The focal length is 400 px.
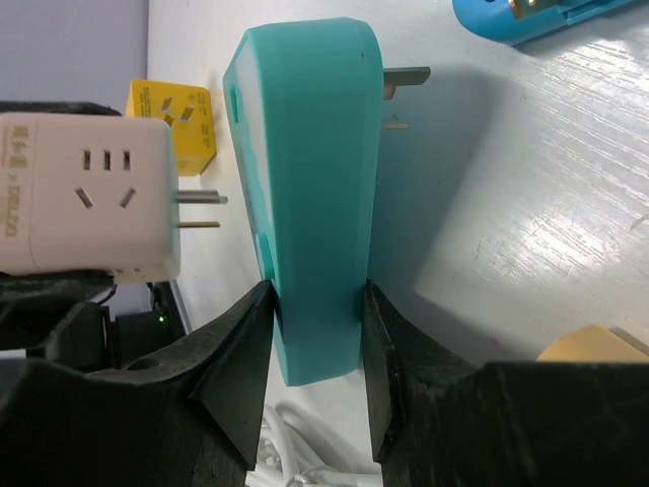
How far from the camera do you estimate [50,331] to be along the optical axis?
6.87 inches

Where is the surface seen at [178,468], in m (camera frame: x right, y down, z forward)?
(-0.025, 0.036, 0.063)

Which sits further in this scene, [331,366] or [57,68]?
[57,68]

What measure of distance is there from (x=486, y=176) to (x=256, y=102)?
6.6 centimetres

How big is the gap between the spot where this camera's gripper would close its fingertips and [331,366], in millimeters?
30

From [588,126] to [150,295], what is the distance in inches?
23.47

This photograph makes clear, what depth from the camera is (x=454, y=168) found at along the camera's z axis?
123mm

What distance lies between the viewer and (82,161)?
135 millimetres

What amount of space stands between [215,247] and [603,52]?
30.8 cm

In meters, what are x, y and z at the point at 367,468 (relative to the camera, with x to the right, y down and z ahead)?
(0.015, 0.100, 0.175)

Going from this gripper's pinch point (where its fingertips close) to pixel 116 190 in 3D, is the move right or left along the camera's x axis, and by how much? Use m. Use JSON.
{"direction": "left", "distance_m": 0.069}

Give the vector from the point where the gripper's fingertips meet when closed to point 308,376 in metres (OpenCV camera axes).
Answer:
(-0.004, 0.034, 0.004)

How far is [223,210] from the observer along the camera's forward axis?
0.32 m

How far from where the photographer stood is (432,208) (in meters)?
0.13

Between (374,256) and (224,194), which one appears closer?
(374,256)

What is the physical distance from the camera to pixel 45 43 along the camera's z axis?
514 millimetres

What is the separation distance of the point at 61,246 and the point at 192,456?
9.6 cm

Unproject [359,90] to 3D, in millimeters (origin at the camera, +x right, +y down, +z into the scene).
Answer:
(6, -35, 92)

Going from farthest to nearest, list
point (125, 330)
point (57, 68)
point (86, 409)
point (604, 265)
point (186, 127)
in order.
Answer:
point (57, 68) → point (125, 330) → point (186, 127) → point (604, 265) → point (86, 409)

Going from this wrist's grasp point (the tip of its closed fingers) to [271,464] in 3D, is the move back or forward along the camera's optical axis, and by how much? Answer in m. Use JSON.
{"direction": "forward", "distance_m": 0.070}

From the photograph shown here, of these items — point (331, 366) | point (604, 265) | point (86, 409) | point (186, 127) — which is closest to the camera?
point (86, 409)

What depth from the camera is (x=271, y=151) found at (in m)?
0.10

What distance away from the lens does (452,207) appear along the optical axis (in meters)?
0.12

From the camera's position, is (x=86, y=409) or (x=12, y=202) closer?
(x=86, y=409)

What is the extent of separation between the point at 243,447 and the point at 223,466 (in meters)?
0.02

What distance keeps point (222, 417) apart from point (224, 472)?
0.046ft

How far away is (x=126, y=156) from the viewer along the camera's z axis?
141 millimetres
